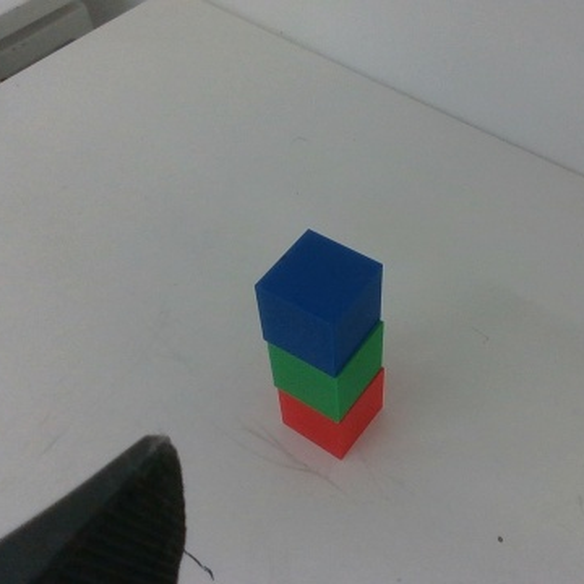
Estimate the distance from the fingertips to the blue cube. [inches] Round it.

11 in

